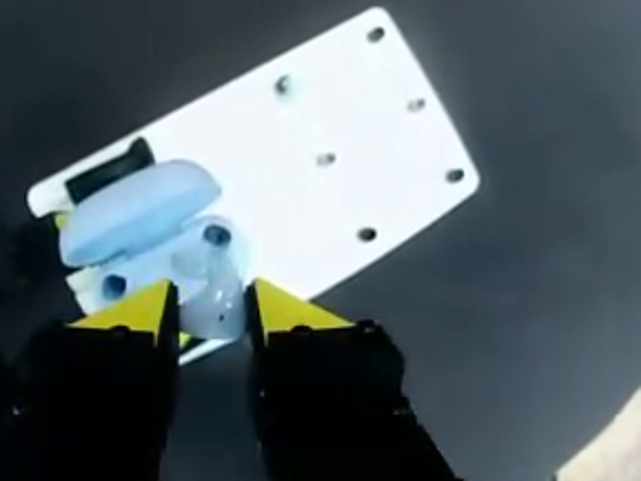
Judging from the image, how far is the surface at column 395, row 32 from the surface at column 424, row 5? Give it in centimetres.
roughly 4.3 cm
Please report the distance between the lens and the surface at column 395, row 32. Give it in centimetres.
roughly 32.5 cm
So how far away from us is the surface at column 424, row 5 in this picture? Give it in centimetres.
roughly 33.7 cm
Looking at this photo, is the surface at column 493, row 47 farther from the camera than the surface at column 29, row 34?
yes
